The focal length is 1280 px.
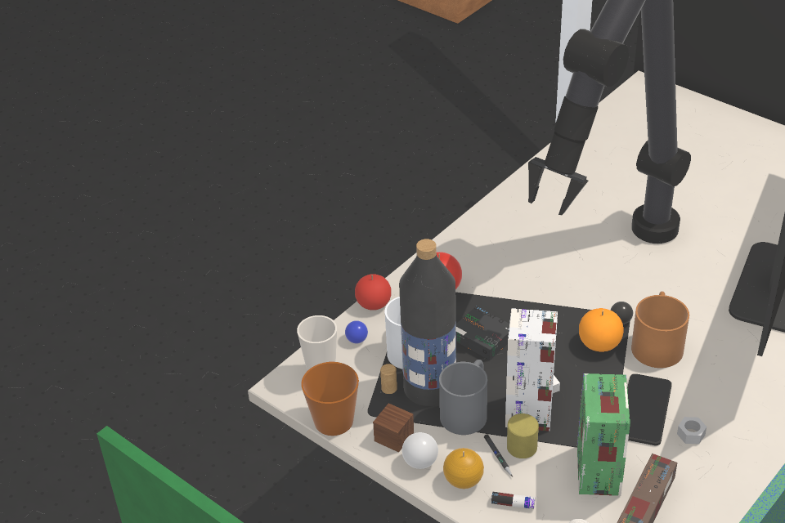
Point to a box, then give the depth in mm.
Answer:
[482,333], 2192 mm

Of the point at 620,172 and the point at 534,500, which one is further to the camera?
the point at 620,172

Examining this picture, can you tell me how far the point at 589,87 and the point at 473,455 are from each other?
58.5 centimetres

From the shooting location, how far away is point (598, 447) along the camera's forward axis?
1882 millimetres

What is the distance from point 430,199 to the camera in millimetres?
3690

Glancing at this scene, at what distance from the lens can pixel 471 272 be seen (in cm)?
235.4

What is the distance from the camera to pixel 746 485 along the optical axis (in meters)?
1.960

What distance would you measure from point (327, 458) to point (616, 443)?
1214 mm

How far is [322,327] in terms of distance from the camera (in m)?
2.138

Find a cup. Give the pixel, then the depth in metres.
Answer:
[317,340], 2.155 metres

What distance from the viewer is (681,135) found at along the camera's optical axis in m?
2.654

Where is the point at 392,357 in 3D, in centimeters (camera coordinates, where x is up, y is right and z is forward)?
(-16.3, 0.1, 216.7)

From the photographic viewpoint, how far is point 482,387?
2.009 m

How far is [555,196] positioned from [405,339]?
24.46 inches

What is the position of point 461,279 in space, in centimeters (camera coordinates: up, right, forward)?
(-3.4, 12.7, 234.0)

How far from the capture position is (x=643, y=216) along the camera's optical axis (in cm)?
239.8

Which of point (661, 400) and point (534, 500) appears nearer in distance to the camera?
point (534, 500)

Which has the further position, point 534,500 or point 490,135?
point 490,135

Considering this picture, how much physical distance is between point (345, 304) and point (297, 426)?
1.276 meters
